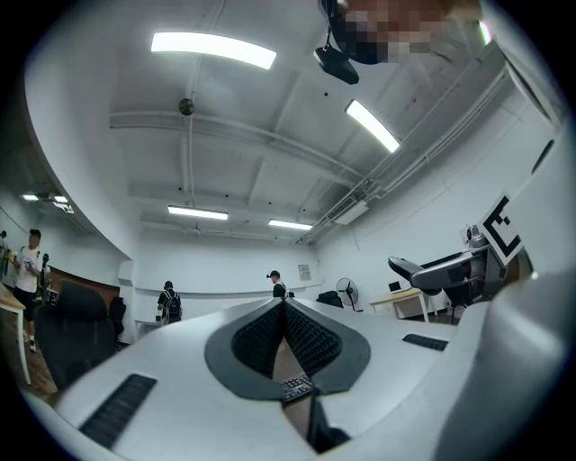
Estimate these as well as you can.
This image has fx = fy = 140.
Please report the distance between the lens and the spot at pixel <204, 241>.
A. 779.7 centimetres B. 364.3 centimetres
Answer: B. 364.3 centimetres
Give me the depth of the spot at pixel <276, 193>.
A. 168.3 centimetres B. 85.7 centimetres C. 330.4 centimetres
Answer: C. 330.4 centimetres
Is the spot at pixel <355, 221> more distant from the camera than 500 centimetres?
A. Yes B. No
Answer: B. No
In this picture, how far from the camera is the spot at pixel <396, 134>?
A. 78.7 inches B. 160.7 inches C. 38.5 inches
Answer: A. 78.7 inches
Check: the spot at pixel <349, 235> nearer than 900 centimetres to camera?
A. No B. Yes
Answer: B. Yes
